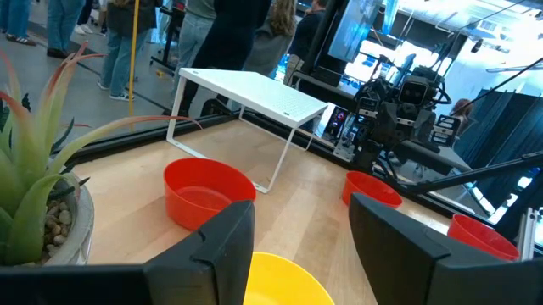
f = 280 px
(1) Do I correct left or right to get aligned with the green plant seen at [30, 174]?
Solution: left
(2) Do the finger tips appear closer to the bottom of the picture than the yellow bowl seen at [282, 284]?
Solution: no
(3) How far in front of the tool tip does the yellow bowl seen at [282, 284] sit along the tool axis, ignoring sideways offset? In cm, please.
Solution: approximately 11.0 centimeters
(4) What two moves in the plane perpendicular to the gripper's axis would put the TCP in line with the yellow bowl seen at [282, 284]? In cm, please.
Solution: left: 0.2 centimeters and down: 15.3 centimeters
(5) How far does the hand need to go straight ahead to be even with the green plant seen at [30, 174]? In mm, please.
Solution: approximately 54 millimeters
